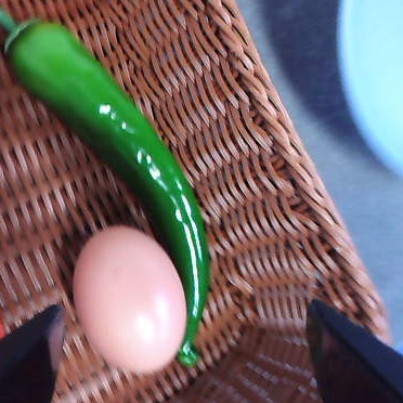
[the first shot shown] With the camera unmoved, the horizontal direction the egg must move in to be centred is right.
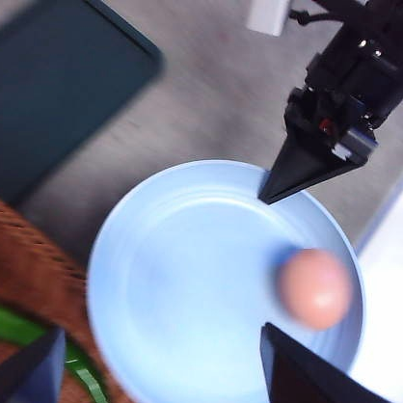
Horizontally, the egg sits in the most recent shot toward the right.
